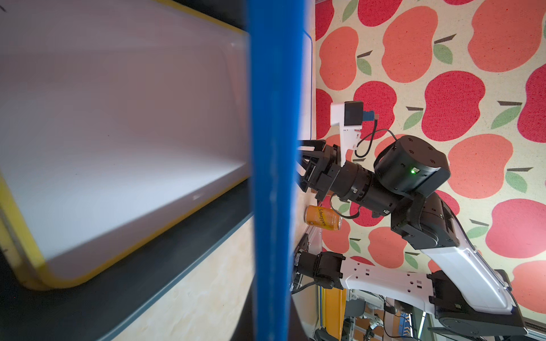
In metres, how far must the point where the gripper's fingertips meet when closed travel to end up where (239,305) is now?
0.339

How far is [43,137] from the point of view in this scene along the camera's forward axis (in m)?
0.119

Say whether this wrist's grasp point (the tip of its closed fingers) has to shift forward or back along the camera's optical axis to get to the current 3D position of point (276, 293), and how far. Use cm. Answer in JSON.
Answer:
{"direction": "back", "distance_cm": 4.1}

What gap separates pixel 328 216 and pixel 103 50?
24.34 inches

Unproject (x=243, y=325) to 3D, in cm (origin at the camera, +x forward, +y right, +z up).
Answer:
(6.1, -0.9, -4.8)

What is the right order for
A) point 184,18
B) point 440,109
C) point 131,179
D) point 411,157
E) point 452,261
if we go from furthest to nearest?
point 440,109
point 452,261
point 411,157
point 184,18
point 131,179

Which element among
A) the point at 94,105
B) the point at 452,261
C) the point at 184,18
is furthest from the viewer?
the point at 452,261

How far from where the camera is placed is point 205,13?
21.6cm

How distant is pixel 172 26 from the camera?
0.604 feet

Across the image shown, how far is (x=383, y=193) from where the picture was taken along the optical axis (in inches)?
10.95

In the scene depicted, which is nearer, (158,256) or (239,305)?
(158,256)

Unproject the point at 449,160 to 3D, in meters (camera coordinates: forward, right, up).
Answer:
(0.598, 0.562, 0.021)

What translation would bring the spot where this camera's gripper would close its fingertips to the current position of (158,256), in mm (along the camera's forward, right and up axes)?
(75, -100, -24)

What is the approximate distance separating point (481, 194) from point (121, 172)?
882 millimetres

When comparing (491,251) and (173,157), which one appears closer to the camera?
(173,157)

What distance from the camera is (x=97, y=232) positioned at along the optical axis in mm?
147

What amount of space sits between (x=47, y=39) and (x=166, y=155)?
0.335 feet

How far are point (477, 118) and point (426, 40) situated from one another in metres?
0.255

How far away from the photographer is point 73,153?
0.131 meters

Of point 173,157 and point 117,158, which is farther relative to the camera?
point 173,157

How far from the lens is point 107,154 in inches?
5.84

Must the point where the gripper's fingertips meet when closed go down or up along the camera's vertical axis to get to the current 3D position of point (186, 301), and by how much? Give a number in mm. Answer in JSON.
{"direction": "down", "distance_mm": 118}

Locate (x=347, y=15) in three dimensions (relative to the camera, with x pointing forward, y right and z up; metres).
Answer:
(0.626, 0.253, 0.466)

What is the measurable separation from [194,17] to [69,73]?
0.131 meters

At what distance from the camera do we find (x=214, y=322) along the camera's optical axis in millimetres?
307

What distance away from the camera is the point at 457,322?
1.172 feet

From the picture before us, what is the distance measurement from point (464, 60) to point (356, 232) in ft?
2.098
